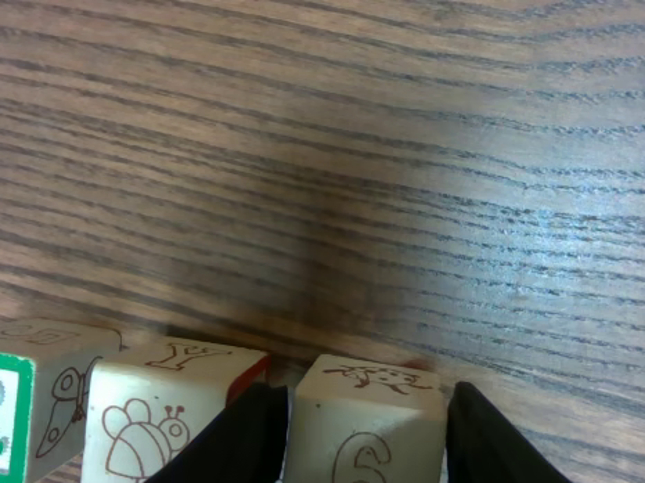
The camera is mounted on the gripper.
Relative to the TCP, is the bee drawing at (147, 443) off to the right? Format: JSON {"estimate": false}
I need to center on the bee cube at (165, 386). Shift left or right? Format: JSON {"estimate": "left"}
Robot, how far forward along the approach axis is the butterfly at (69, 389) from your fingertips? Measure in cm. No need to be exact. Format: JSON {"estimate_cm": 1}
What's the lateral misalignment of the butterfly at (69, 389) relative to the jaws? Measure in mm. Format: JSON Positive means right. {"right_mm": -66}
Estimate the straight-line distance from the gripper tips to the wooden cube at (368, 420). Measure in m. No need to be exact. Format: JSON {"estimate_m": 0.01}
